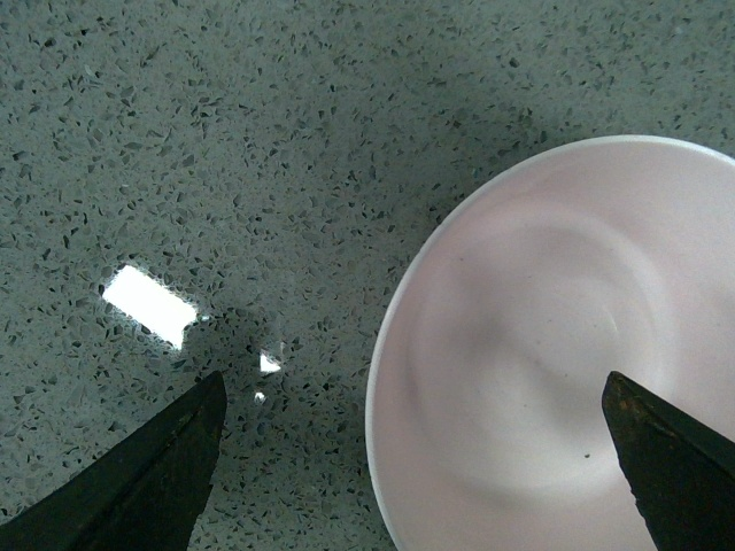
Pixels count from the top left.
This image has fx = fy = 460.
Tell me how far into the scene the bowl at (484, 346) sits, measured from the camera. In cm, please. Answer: 13.7 centimeters
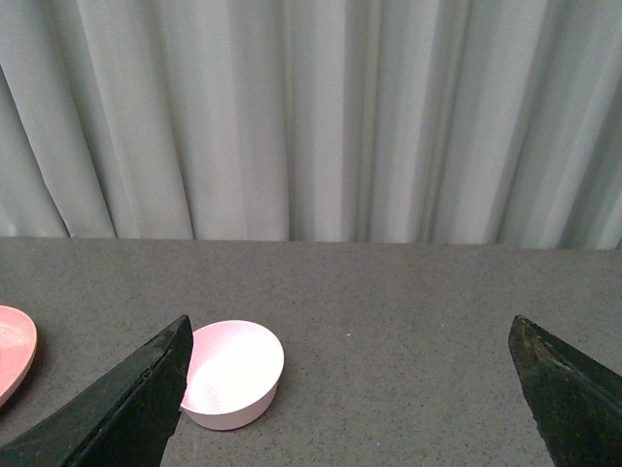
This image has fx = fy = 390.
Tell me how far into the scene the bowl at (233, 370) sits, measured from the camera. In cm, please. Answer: 44.9 centimeters
